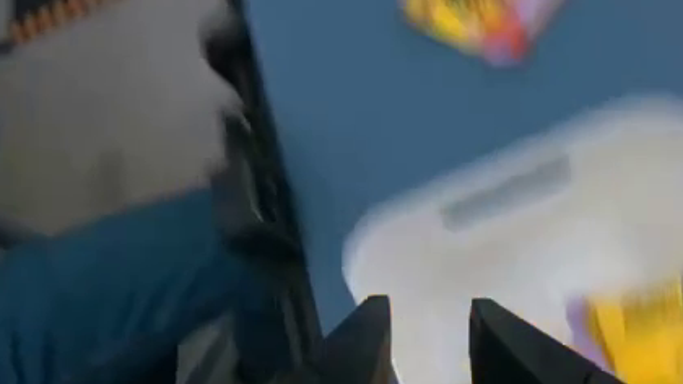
What is the distance between the camera and pixel (563,360)? Roughly is fine.
Roughly 7 cm
In terms of distance from the camera, does pixel (130,360) exceed pixel (106,90)?
No
please estimate depth for pixel (438,26)
Roughly is fine.
Roughly 32 cm
